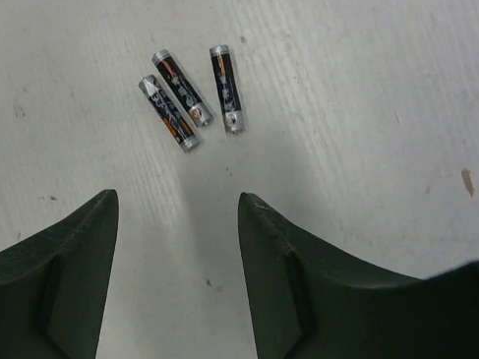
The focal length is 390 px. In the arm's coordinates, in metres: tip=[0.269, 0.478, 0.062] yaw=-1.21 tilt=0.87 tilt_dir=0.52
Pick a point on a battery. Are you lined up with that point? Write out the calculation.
Battery: pixel (162, 60)
Where the gripper would land if lowered vertically: (197, 187)
Gap right in the picture ~ -0.016 m
Gap up in the picture ~ 0.064 m
Picture right, in the arm's axes = (cos(yaw), sin(yaw)) = (cos(-1.21), sin(-1.21)) = (0.353, -0.936)
Picture up, in the arm's axes = (-sin(yaw), cos(yaw)) = (0.936, 0.353)
Move = gap right * picture right + gap up * picture up = -0.016 * (0.353, -0.936) + 0.064 * (0.936, 0.353) = (0.054, 0.038) m
Target = tip + move = (0.269, 0.478) + (0.054, 0.038) = (0.323, 0.516) m
Length of the move = sqrt(0.054**2 + 0.038**2) = 0.066 m
Lined up (within 0.02 m)? 0.066 >= 0.02, so no
